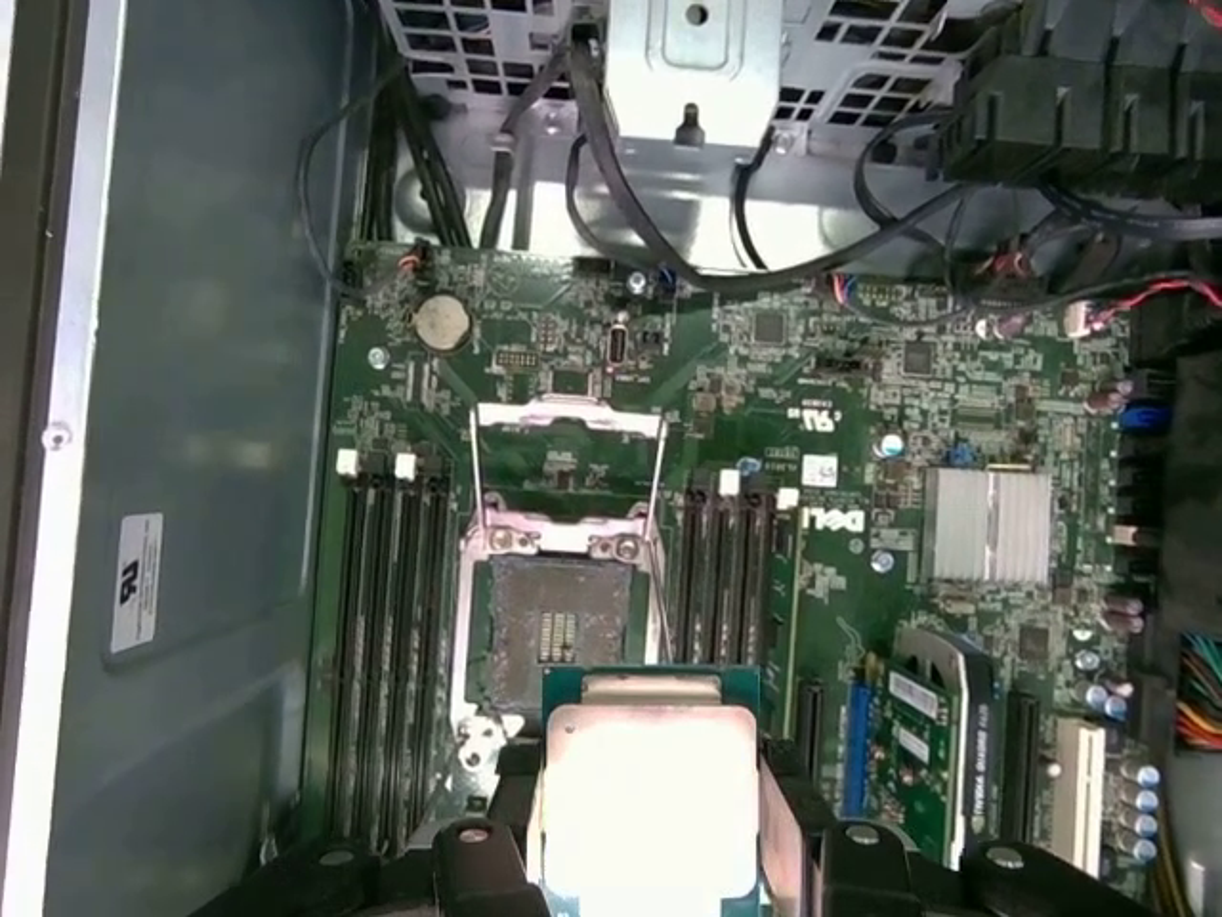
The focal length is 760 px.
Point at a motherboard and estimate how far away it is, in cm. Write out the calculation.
Location: (596, 463)
Endpoints: (320, 544), (1111, 590)
Apparent span = sqrt((1111 - 320)**2 + (590 - 544)**2) = 792 px
Actual span ~ 30.1 cm
Depth = focal length * actual span / apparent span = 760 * 30.1 / 792 = 28.9 cm
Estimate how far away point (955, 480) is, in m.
0.281
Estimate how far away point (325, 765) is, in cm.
27.7
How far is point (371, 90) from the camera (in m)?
0.267
